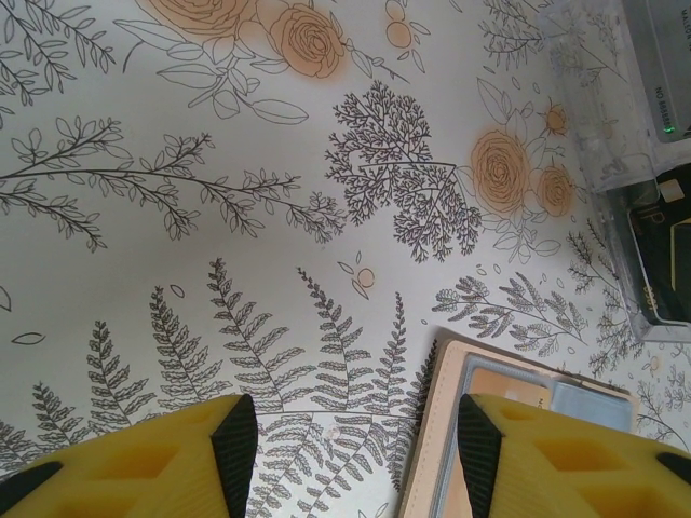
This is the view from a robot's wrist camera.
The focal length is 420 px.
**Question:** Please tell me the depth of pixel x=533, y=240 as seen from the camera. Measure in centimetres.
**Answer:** 21.1 cm

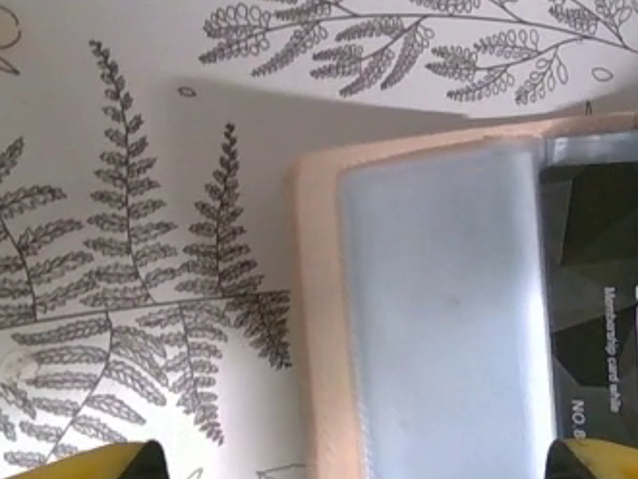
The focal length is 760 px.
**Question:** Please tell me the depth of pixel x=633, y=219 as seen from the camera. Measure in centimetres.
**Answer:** 15.9 cm

